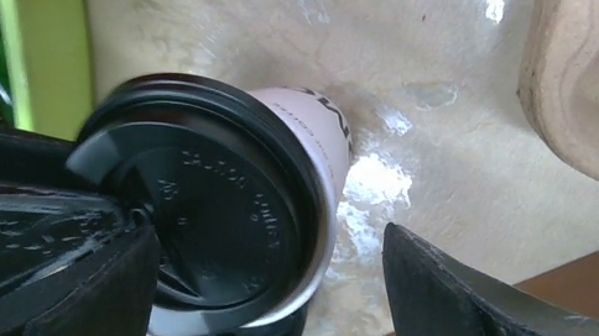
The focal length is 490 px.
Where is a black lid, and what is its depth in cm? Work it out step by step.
Position in the image: (198, 159)
Endpoints: (146, 76), (264, 314)
Span in pixels = √((264 - 146)² + (314 - 76)²) = 266 px
Actual span ≈ 8.0 cm
Distance from the camera = focal length × actual span / span in pixels = 490 × 8.0 / 266 = 14.7 cm
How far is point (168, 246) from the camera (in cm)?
15.1
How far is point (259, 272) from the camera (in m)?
0.15
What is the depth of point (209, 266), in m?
0.15
